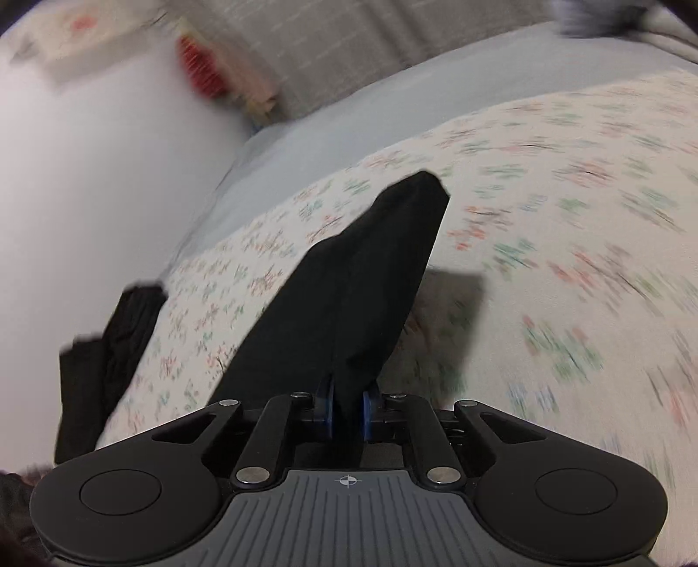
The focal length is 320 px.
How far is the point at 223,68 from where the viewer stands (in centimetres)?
161.0

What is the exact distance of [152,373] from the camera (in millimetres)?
458

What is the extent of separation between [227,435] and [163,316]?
609 mm

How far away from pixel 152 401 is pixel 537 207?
53.0 centimetres

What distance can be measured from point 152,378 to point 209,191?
1.59 metres

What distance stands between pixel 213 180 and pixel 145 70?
0.94 meters

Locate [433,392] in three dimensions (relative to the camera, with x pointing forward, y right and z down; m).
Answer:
(0.186, 0.048, 0.053)

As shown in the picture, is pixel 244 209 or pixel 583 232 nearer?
pixel 583 232

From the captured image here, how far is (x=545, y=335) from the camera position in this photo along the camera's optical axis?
165mm

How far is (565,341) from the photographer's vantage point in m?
0.15

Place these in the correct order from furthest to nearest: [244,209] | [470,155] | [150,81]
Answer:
[150,81]
[244,209]
[470,155]

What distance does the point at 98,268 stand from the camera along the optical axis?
110.6 centimetres

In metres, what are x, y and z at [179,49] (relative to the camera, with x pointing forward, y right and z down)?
(1.459, -1.183, -1.736)

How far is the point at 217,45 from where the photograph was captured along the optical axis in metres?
1.52

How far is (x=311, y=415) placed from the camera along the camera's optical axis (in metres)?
0.09

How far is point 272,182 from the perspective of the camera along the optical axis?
2.354 ft

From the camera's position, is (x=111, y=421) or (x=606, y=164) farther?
(x=111, y=421)

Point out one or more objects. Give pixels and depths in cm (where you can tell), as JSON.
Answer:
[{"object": "grey sheet", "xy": [349, 122]}, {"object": "bedspread", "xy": [567, 262], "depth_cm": 18.1}, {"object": "pants", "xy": [362, 279]}]
